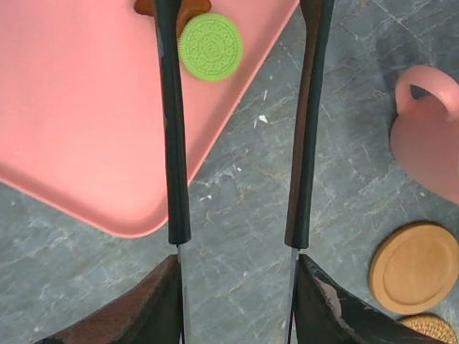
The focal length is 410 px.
Q1. After turning this image 90 degrees to the right, is the pink tray at (6, 72) in the top or bottom half? Return JSON.
A1. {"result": "top"}

Q2. Suppose a camera move to centre the pink tray at (6, 72) is too small. Which side of centre will the pink tray at (6, 72) still be on, left or right? Return JSON.
A2. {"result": "left"}

